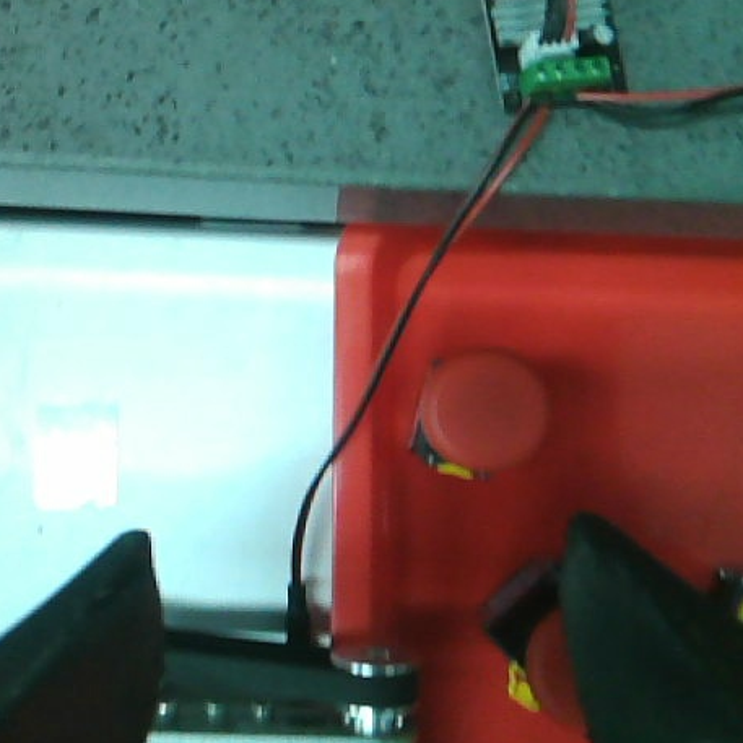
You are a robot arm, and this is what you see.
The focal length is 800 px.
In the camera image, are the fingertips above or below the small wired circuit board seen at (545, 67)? below
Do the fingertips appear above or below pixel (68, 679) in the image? above
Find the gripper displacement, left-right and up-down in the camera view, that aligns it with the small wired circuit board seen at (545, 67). right: 1.8 in and up: 2.8 in
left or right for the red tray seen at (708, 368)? right
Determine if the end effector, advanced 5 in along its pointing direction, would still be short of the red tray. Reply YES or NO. YES
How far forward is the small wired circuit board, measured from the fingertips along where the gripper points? 5.0 in
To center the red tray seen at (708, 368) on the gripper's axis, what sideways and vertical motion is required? right: 5.1 in and down: 1.5 in
